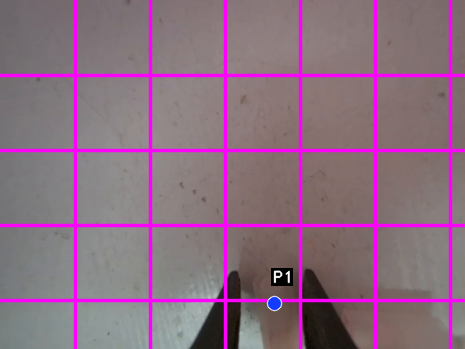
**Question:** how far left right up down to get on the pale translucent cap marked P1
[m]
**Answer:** Translate 0.004 m to the right and 0.011 m down.

